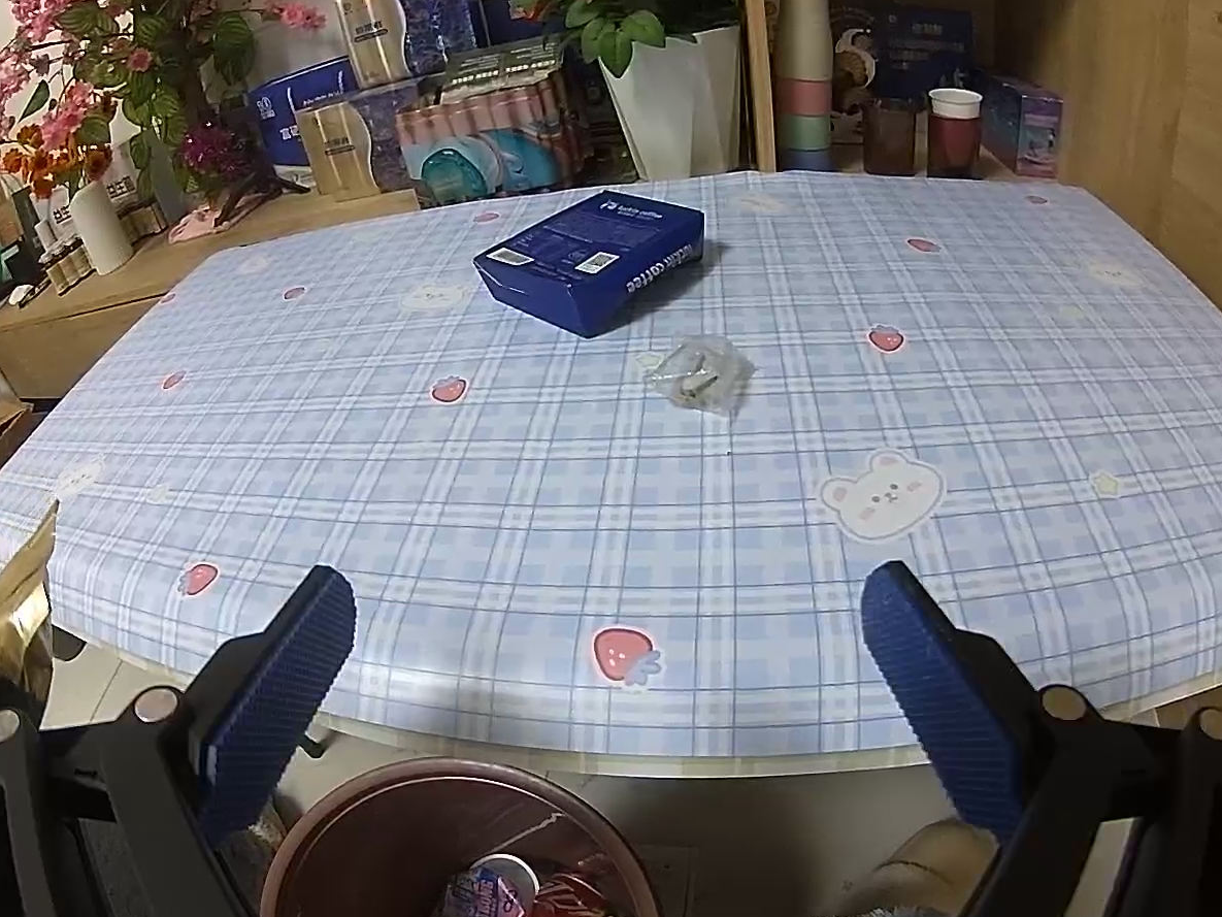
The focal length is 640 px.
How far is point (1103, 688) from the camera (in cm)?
19.7
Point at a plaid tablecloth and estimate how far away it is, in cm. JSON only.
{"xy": [713, 520], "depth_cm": 30.8}
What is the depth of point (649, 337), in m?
0.441
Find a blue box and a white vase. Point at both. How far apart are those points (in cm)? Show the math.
Blue box: at (593, 262), depth ≈ 45.8 cm
White vase: at (682, 108), depth ≈ 65.7 cm
Difference across the image ≈ 24.1 cm
Depth difference = 65.7 − 45.8 = 19.9 cm
Straight-line distance = √(difference across the image² + depth difference²) = √(24.1² + 19.9²) = 31.3 cm
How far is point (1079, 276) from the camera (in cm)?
43.4
